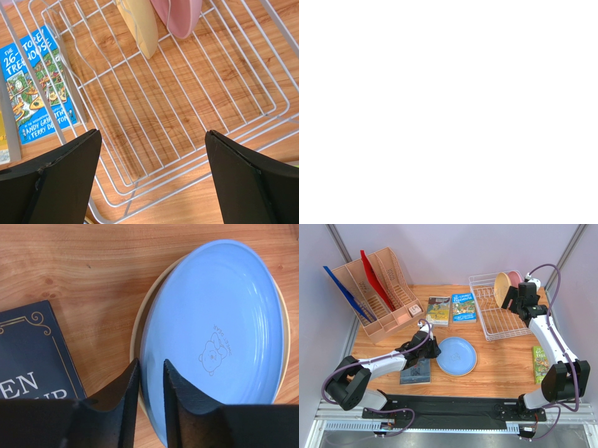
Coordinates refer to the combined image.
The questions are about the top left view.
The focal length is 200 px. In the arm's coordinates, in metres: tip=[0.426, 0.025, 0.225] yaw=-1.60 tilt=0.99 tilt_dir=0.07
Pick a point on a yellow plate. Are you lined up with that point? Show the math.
Yellow plate: pixel (143, 22)
Spot straight below the gripper: (171, 132)
Gap right in the picture ≈ -0.019 m
Gap up in the picture ≈ 0.121 m
Picture right, in the arm's axes = (cos(yaw), sin(yaw)) = (cos(-1.60), sin(-1.60)) = (-0.029, -1.000)
Picture up, in the arm's axes = (-sin(yaw), cos(yaw)) = (1.000, -0.029)
Move = gap right × picture right + gap up × picture up = -0.019 × (-0.029, -1.000) + 0.121 × (1.000, -0.029) = (0.122, 0.015) m
New position = tip + move = (0.426, 0.025) + (0.122, 0.015) = (0.548, 0.040) m
Distance to move = √(0.122² + 0.015²) = 0.123 m
Lined up (within 0.02 m)? 0.123 ≥ 0.02, so no
